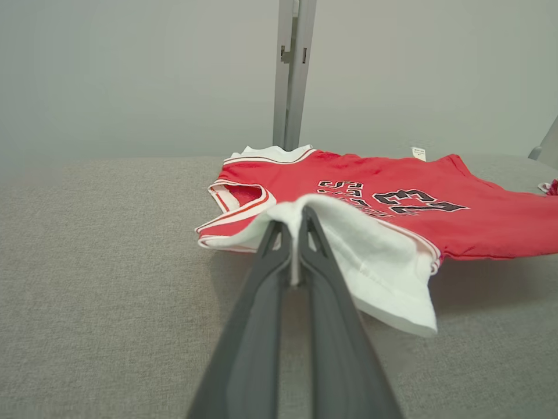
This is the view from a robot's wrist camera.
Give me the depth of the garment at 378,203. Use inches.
13.4 in

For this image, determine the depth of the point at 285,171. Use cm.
41.5 cm

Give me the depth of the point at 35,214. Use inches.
12.9 in

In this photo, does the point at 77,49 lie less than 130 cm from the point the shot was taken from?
yes

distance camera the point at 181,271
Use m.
0.275 m

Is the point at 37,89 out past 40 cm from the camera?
yes

